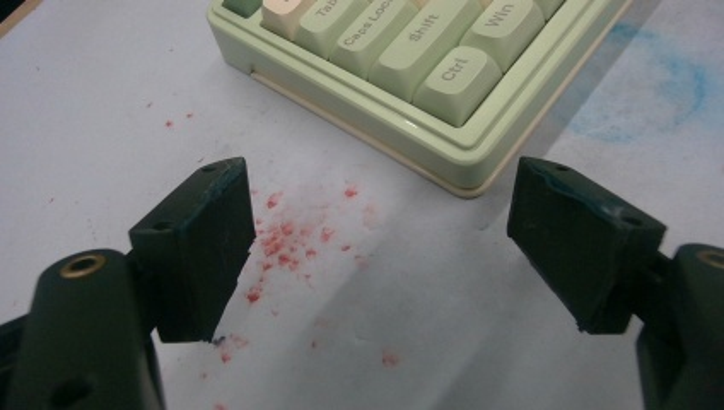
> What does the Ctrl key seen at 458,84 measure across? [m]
0.023
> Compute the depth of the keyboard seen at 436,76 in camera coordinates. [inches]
4.3
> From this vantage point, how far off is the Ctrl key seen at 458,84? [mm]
106
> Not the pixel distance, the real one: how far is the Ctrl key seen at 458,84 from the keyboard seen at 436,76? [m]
0.008
